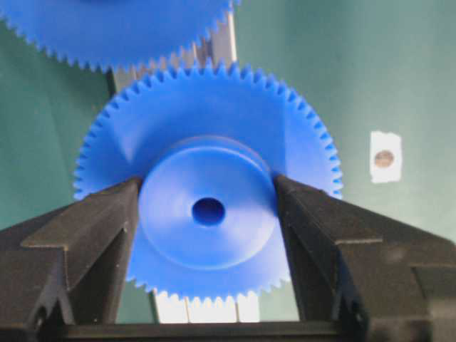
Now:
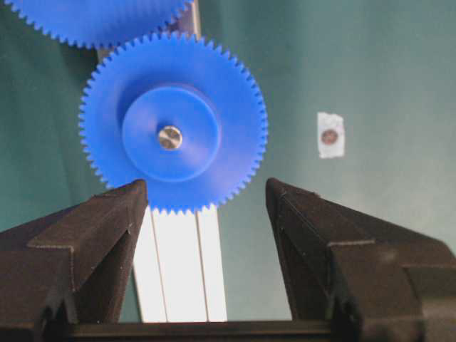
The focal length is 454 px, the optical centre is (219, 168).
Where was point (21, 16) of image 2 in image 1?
[18, 34]
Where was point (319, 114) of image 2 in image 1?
[373, 133]
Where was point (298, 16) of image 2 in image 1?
[350, 19]
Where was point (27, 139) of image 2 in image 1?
[29, 171]
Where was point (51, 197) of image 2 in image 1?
hidden
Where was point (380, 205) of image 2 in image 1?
[440, 232]
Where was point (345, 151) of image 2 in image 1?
[402, 174]
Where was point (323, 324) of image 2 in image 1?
on the gripper
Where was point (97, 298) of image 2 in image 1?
on the gripper
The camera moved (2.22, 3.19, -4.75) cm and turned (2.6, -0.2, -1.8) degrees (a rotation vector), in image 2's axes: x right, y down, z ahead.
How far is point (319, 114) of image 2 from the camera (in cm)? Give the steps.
In image 1: (373, 133)
Lens distortion: small
Without the rotation = (373, 133) rotated by (-2.6, 0.2, 1.8) degrees = (375, 159)
Shift in x = 375 − 319 = 56 px
Pixels from centre = 375 − 219 = 156 px
Depth = (focal length × move right − pixels from centre × move ahead) ÷ shift = (454 × 2.22 − 156 × (-4.75)) ÷ 56 = (1007.88 − (-741)) ÷ 56 = 1748.88 ÷ 56 = 31.2 cm
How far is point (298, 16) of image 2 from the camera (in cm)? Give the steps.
In image 1: (350, 19)
Lens distortion: small
Without the rotation = (350, 19) rotated by (-2.6, 0.2, 1.8) degrees = (354, 45)
Shift in x = 354 − 298 = 56 px
Pixels from centre = 354 − 219 = 135 px
Depth = (focal length × move right − pixels from centre × move ahead) ÷ shift = (454 × 2.22 − 135 × (-4.75)) ÷ 56 = (1007.88 − (-641.25)) ÷ 56 = 1649.13 ÷ 56 = 29.4 cm
